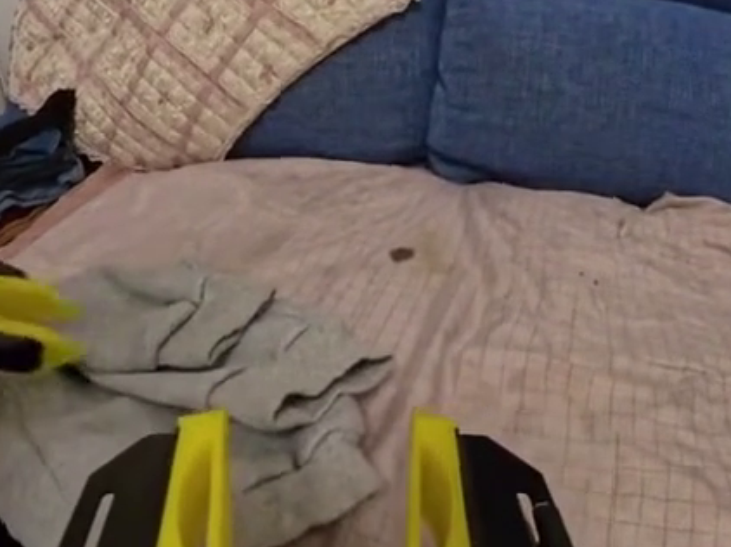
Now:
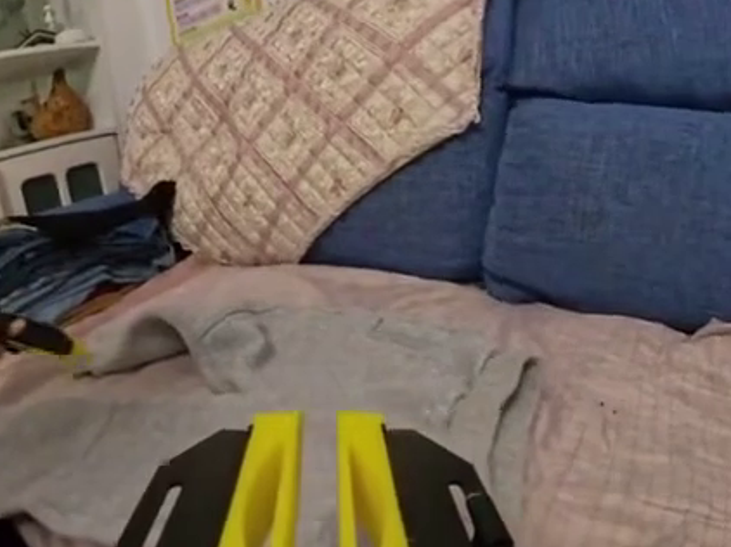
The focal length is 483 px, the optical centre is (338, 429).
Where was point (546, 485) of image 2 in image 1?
[558, 352]
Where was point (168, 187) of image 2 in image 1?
[67, 96]
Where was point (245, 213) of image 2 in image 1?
[160, 112]
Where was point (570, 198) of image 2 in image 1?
[523, 76]
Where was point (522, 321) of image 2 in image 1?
[481, 200]
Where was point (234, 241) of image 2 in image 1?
[150, 143]
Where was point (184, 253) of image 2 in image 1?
[93, 165]
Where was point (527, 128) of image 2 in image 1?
[472, 8]
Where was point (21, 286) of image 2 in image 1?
out of view
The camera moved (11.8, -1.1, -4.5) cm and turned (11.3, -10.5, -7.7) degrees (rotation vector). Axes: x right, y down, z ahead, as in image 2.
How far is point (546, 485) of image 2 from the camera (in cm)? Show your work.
Same point in image 1: (558, 352)
Lens distortion: too large to triangulate
Depth: about 53.1 cm
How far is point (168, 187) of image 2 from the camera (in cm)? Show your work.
Same point in image 1: (67, 96)
Lens distortion: too large to triangulate
Depth: about 141.5 cm
